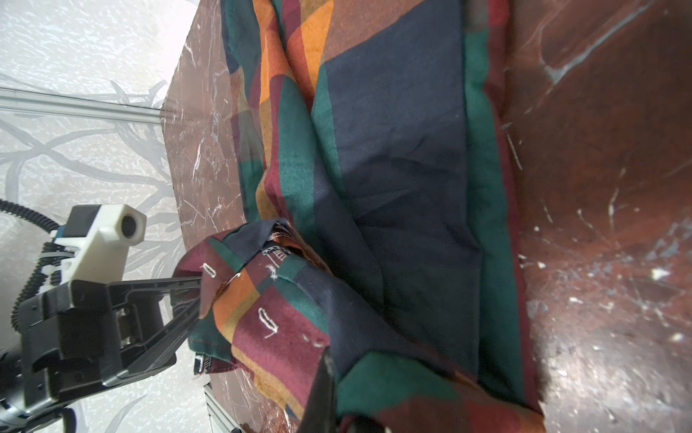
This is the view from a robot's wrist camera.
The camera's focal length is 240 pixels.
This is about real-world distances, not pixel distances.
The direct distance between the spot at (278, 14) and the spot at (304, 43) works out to 48 mm.
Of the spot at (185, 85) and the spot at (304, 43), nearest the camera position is the spot at (304, 43).
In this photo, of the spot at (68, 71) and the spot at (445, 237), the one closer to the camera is the spot at (445, 237).
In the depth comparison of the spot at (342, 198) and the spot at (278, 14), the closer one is the spot at (342, 198).
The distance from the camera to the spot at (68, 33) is 420 mm.
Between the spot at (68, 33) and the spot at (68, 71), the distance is 111 mm.
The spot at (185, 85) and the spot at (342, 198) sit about 464 mm from each other.
